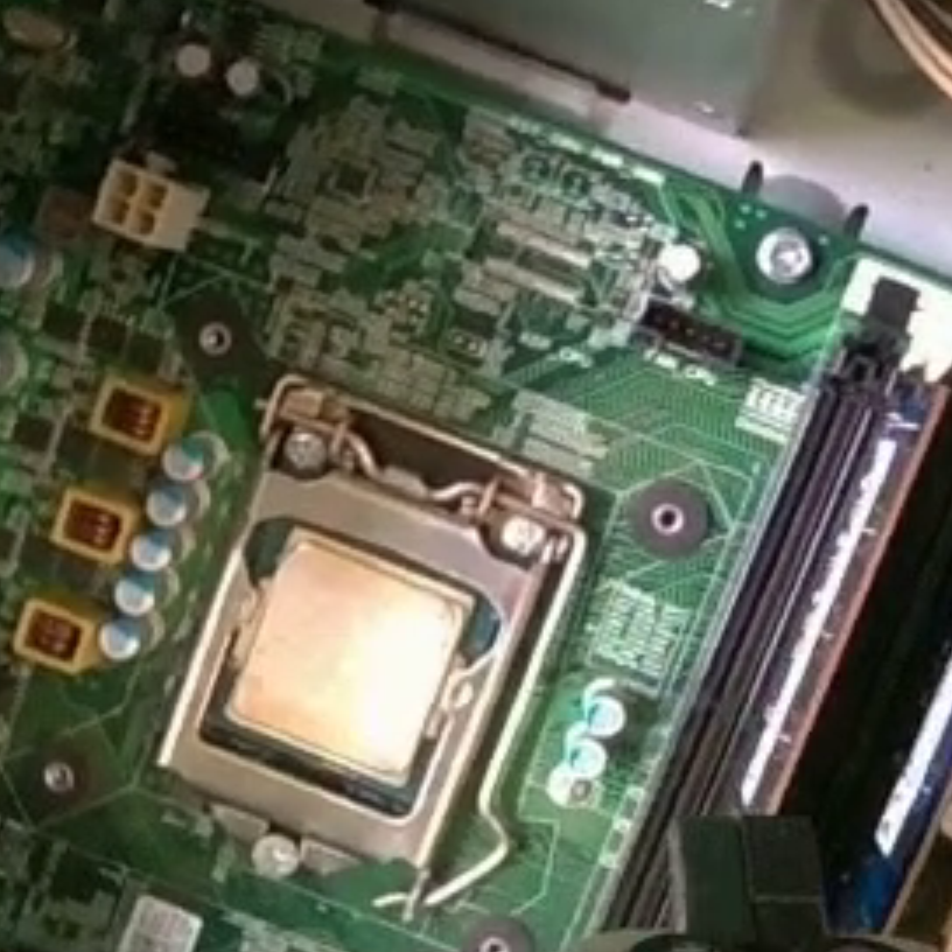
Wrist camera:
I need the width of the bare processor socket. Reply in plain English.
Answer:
Maybe 2.0 inches.
